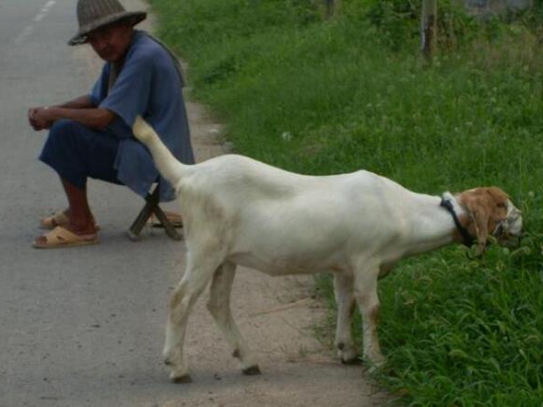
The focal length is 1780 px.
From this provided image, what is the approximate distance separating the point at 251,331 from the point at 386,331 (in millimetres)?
915

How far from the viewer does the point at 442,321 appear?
7.25 metres

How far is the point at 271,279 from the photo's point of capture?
31.4 feet

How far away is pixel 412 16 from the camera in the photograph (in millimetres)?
16777

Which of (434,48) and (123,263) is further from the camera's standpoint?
(434,48)

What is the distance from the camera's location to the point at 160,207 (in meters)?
11.6

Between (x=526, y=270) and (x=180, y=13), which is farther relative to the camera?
(x=180, y=13)

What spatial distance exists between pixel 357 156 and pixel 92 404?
187 inches

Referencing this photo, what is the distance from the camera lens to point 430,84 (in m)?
12.9

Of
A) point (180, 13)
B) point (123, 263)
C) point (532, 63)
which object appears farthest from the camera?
point (180, 13)

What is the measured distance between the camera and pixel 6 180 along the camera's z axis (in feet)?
43.4

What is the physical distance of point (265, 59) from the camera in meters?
17.6

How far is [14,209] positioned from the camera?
39.2ft

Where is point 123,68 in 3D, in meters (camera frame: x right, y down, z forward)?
(-0.82, -0.75, 9.97)

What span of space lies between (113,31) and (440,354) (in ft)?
12.2

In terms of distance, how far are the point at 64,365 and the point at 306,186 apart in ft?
4.46

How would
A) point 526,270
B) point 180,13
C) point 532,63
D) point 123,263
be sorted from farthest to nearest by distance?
point 180,13 → point 532,63 → point 123,263 → point 526,270

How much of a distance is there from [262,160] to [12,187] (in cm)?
181

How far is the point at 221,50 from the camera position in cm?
1991

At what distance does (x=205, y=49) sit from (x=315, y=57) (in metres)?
4.90

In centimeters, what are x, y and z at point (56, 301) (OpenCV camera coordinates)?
(-109, 50, 906)

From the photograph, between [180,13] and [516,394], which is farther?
[180,13]

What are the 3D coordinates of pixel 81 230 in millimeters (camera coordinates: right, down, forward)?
(-1132, 162, 10638)
